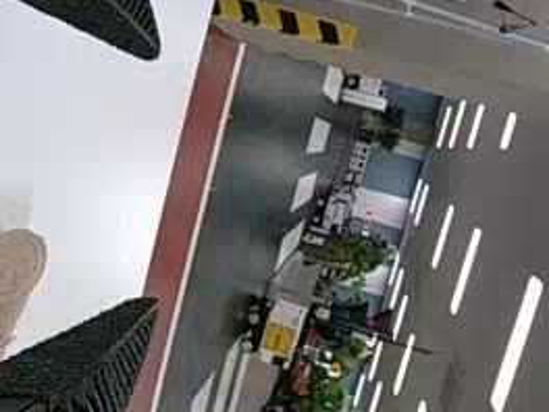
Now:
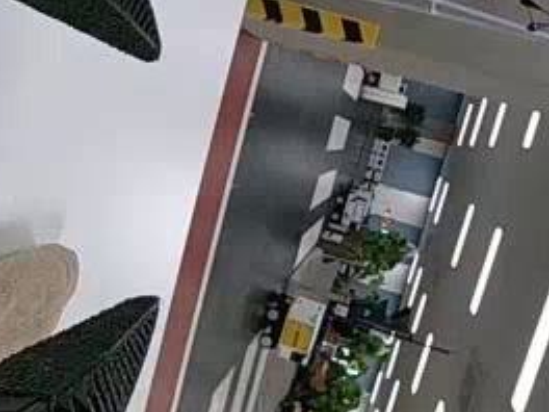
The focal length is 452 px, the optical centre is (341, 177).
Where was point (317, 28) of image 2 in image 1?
[293, 29]
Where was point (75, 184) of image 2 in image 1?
[36, 178]
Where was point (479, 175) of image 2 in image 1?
[458, 177]
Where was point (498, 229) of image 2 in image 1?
[476, 230]
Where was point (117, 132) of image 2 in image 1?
[80, 126]
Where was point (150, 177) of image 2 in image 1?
[116, 174]
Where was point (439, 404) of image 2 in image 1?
[421, 405]
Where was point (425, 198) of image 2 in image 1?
[405, 200]
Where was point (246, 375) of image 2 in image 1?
[227, 380]
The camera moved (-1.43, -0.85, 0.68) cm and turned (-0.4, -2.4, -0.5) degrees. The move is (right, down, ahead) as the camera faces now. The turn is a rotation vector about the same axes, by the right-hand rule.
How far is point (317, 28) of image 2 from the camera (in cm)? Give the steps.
Match in image 1: (293, 29)
Lens distortion: small
Corrected for the turn = (293, 29) rotated by (0.4, 2.4, 0.5) degrees = (313, 26)
Disparity in x = 313 - 317 = -4 px, too small to triangulate
Depth by eye ≈ 201.7 cm
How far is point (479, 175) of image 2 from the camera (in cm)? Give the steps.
Match in image 1: (458, 177)
Lens distortion: small
Corrected for the turn = (458, 177) rotated by (0.4, 2.4, 0.5) degrees = (478, 175)
Disparity in x = 478 - 479 = -1 px, too small to triangulate
Depth by eye ≈ 863.6 cm
